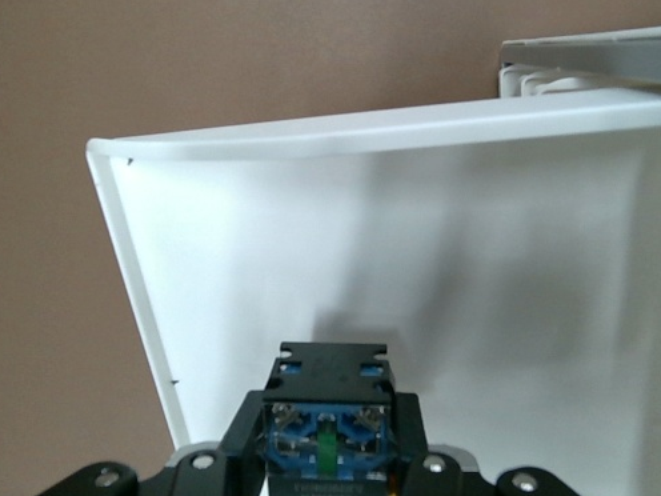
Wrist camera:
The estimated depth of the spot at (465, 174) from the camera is 0.192 m.
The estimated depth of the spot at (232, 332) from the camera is 0.197 m.
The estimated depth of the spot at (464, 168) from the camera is 0.191 m.
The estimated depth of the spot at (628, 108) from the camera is 0.102 m.
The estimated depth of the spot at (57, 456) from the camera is 0.516 m.
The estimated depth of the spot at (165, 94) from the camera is 0.378 m.
